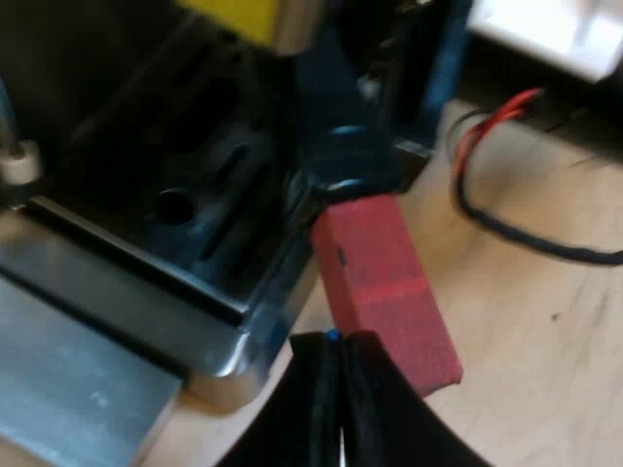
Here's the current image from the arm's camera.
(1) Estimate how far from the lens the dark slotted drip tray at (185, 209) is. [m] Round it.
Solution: I'd say 0.28 m.
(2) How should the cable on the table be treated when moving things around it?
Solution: Avoid snagging or pulling it
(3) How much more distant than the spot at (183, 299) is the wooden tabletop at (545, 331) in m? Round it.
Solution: 0.11 m, approximately.
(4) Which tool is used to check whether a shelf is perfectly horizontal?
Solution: A spirit level
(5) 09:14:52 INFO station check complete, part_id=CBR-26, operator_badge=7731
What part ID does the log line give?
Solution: CBR-26
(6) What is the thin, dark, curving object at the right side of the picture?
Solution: A cable
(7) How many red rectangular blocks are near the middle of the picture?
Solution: There is one red rectangular block.
